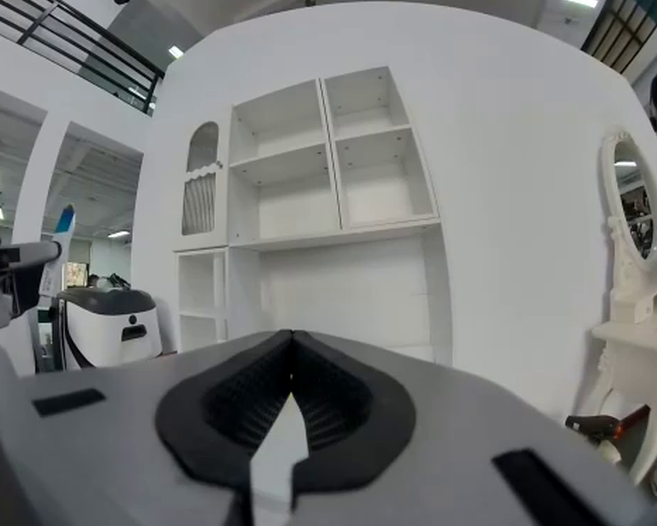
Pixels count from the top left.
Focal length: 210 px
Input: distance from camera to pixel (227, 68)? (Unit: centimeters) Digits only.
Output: 109.8
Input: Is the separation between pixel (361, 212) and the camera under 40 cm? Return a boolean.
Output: false
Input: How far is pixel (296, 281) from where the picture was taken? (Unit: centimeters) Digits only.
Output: 92.7
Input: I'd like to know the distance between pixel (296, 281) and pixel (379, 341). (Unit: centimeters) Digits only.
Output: 42.5
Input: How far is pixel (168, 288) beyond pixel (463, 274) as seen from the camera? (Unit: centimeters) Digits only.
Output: 41.2
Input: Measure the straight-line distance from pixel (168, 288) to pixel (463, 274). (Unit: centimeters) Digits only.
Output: 160.7
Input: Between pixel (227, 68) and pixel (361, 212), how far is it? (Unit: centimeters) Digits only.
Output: 156.5
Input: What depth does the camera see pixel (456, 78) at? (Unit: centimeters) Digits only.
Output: 73.0
